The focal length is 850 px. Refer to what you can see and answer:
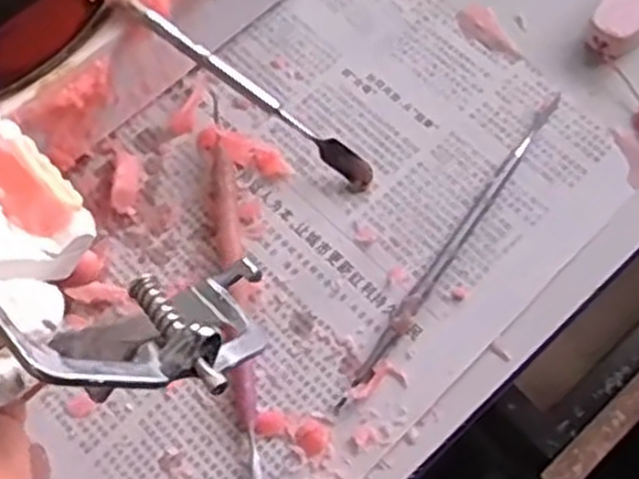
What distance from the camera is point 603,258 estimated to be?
347 mm

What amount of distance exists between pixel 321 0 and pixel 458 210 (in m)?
0.126

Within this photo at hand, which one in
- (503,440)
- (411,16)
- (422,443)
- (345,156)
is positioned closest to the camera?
(422,443)

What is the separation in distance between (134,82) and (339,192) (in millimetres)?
99

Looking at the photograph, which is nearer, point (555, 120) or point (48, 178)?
point (48, 178)

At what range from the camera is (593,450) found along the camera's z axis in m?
0.410

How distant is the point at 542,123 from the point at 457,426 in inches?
5.52

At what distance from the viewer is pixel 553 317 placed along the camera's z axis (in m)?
0.340

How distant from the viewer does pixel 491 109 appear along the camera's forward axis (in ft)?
1.235

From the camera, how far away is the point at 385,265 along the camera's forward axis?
34.8 cm

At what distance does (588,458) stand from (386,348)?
14.2 centimetres

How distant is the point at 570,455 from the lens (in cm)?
40.8

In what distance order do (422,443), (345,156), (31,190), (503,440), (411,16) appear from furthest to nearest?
(503,440) > (411,16) > (345,156) > (422,443) > (31,190)

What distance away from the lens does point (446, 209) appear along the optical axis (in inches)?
14.15

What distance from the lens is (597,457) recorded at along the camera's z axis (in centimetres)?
40.9

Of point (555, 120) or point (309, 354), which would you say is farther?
point (555, 120)

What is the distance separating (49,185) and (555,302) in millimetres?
199

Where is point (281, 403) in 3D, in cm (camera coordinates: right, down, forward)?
(-1.4, 6.3, 32.6)

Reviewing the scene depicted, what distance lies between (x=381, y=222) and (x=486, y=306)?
55mm

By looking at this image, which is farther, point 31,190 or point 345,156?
point 345,156

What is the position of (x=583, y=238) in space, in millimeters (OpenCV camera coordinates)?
(109, 0, 352)

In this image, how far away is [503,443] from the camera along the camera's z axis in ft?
1.619

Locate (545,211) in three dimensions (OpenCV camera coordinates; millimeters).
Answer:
(95, -12, 357)
